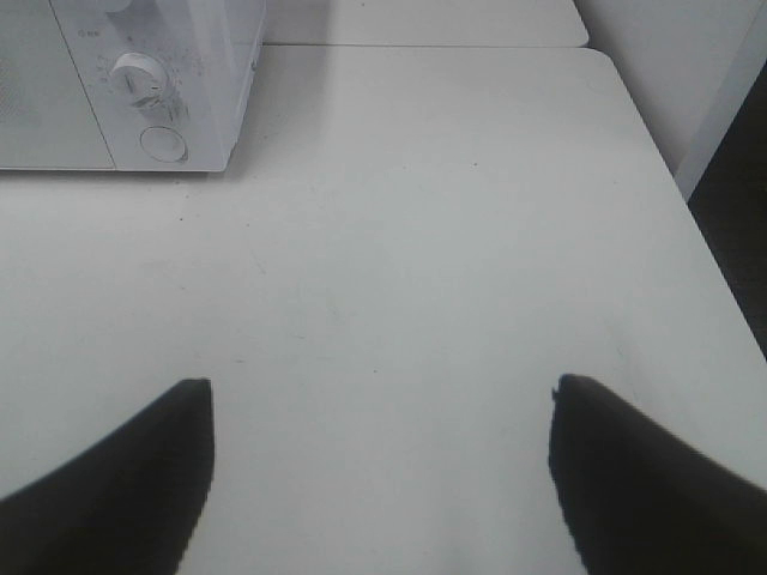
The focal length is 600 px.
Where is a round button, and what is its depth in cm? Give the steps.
Position in the image: (163, 143)
Edge pixels: (140, 144), (185, 144)
Size in the image = 185 - 140 = 45 px
Physical size ≈ 3.6 cm
Depth = focal length × physical size / size in the image = 600 × 3.6 / 45 = 48.0 cm
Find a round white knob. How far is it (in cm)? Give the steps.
Position in the image: (139, 78)
Edge pixels: (123, 98), (157, 61)
Size in the image = √((157 - 123)² + (98 - 61)²) = 50 px
Physical size ≈ 3.7 cm
Depth = focal length × physical size / size in the image = 600 × 3.7 / 50 = 44.4 cm
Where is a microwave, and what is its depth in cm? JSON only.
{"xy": [115, 84], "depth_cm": 43.3}
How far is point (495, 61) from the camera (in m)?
0.670
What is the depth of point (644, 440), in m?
0.091
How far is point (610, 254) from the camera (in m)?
0.479
